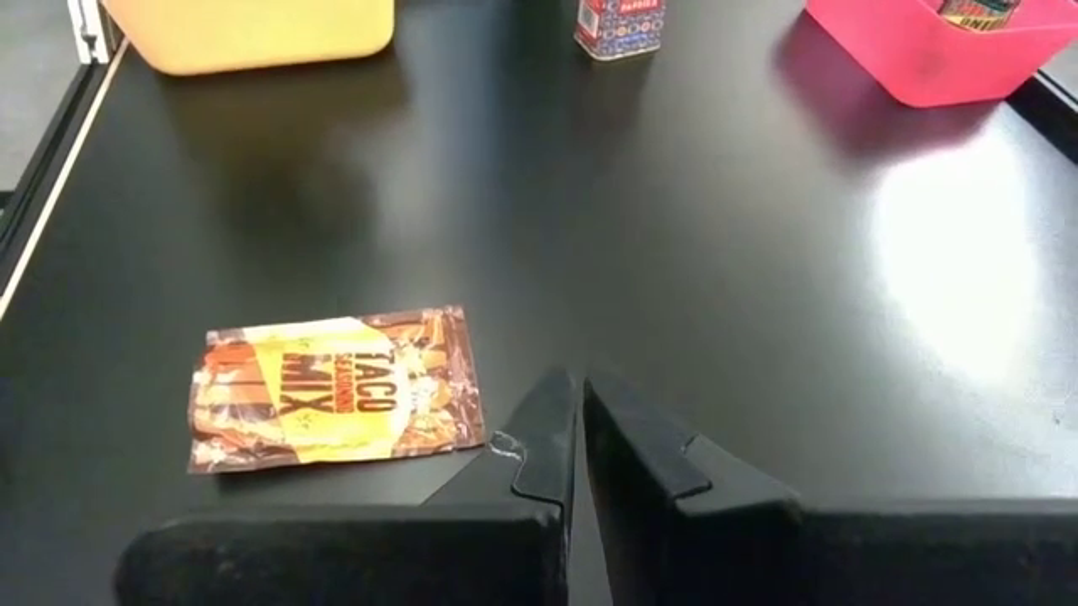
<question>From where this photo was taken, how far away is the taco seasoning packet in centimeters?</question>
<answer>Approx. 25.6 centimeters</answer>
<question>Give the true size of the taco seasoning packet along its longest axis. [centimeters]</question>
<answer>Approx. 12.5 centimeters</answer>
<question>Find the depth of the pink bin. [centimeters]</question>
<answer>Approx. 40.9 centimeters</answer>
